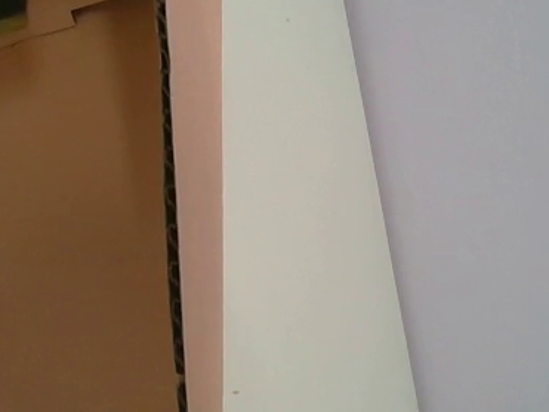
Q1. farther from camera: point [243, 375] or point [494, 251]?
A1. point [494, 251]

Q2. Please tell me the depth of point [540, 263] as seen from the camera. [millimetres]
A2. 498

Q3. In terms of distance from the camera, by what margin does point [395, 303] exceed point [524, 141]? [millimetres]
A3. 81

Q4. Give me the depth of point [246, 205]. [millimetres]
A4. 311

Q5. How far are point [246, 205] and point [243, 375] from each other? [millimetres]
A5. 90

